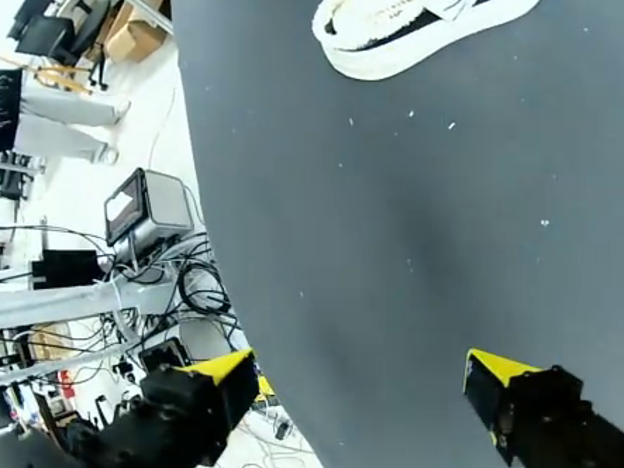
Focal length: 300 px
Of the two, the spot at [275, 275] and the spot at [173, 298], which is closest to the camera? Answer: spot at [275, 275]
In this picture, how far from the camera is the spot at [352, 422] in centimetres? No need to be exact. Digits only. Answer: 20
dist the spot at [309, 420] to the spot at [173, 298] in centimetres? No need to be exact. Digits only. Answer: 99
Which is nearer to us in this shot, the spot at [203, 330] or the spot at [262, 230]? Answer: spot at [262, 230]
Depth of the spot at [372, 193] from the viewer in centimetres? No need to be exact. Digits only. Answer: 20
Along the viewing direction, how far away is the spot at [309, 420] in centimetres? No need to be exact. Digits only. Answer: 21
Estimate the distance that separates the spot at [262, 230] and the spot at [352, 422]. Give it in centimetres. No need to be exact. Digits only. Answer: 17
